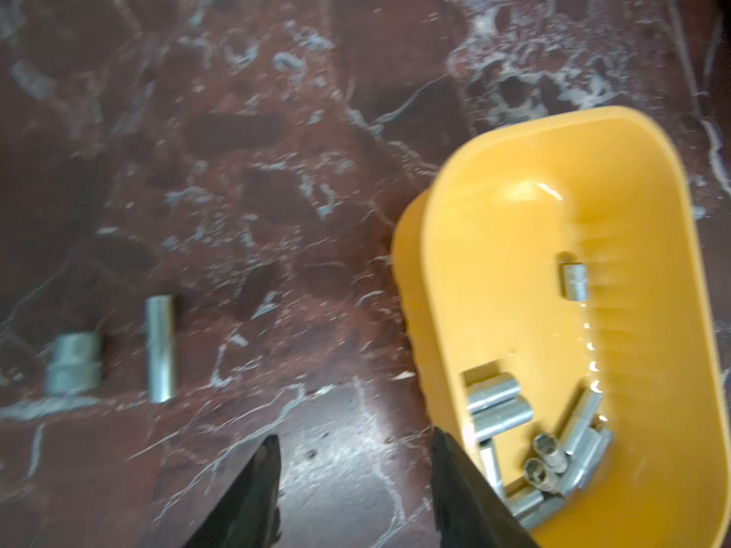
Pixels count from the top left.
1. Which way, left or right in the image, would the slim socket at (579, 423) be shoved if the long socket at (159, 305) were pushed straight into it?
Right.
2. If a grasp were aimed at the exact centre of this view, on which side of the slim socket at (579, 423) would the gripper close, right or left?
Left.
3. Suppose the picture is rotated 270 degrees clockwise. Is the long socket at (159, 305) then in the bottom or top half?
Bottom.
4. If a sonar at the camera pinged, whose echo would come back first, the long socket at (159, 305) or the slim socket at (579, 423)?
The long socket.
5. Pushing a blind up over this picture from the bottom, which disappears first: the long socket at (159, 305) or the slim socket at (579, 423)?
The slim socket.
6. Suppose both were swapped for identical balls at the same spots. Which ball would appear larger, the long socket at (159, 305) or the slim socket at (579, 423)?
The long socket.
